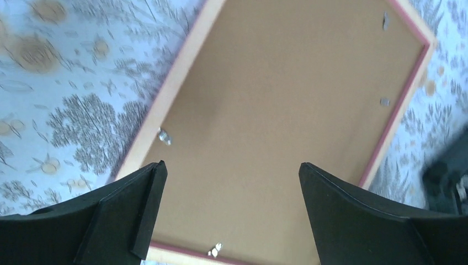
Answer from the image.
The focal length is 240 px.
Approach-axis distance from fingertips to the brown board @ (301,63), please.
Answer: 0.182 metres along the approach axis.
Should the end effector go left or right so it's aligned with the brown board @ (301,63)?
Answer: Hmm, right.
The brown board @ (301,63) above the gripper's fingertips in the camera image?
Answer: Yes.
